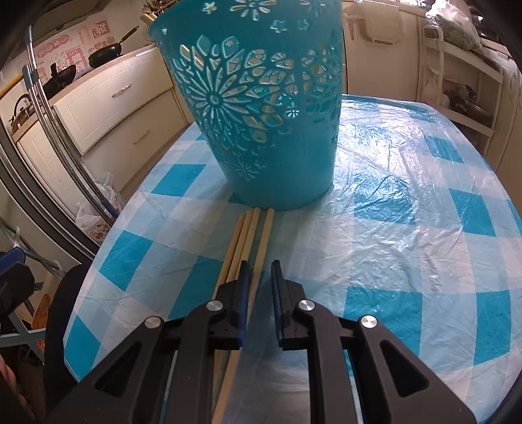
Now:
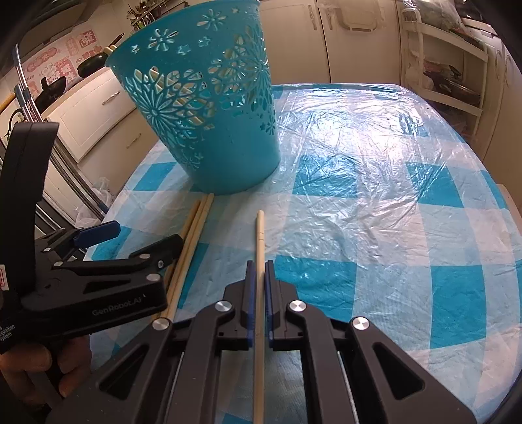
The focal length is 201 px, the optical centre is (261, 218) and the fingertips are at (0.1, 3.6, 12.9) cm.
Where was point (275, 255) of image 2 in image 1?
[347, 287]
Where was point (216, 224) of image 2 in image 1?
[272, 247]
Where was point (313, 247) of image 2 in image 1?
[383, 277]
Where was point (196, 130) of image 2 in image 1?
[268, 133]
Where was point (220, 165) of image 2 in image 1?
[282, 177]
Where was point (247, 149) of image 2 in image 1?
[315, 163]
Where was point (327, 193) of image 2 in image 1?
[388, 218]
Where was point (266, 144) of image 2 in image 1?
[330, 159]
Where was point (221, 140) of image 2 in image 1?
[293, 149]
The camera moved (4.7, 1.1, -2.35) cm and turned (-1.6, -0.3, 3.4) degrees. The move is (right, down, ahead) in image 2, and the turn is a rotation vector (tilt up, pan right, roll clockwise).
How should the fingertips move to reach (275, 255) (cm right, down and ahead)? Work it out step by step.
Match in image 1: (347, 287)
Lens distortion: too large to triangulate
Depth by eye ~ 13.6 cm
Right of the camera = (x - centre x) * depth / focal length = (275 - 261) * 13.6 / 201 = 0.9 cm
Down from the camera = (y - centre y) * depth / focal length = (255 - 218) * 13.6 / 201 = 2.5 cm
From the fingertips = (right, down, depth) - fingertips = (0.9, 2.5, 13.6) - (0.1, 3.6, 12.9) = (0.8, -1.1, 0.7) cm
Would the fingertips close on that exact spot? maybe
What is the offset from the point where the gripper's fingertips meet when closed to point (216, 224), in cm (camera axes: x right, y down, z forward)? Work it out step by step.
Match in image 1: (272, 247)
Lens distortion: small
Without the rotation = (272, 247) rotated by (1.6, 0.3, -3.4) degrees = (275, 241)
Shift in x = 275 - 216 = 59 px
Pixels from centre = 275 - 261 = 14 px
Depth = (focal length * move right - pixels from centre * move ahead) / shift = (201 * 4.7 - 14 * (-2.35)) / 59 = (944.7 - (-32.9)) / 59 = 977.6 / 59 = 16.6 cm
Right of the camera = (x - centre x) * depth / focal length = (216 - 261) * 16.6 / 201 = -3.7 cm
Down from the camera = (y - centre y) * depth / focal length = (224 - 218) * 16.6 / 201 = 0.5 cm
From the fingertips = (right, down, depth) - fingertips = (-3.7, 0.5, 16.6) - (0.1, 3.6, 12.9) = (-3.8, -3.1, 3.7) cm
Would the fingertips close on that exact spot? no
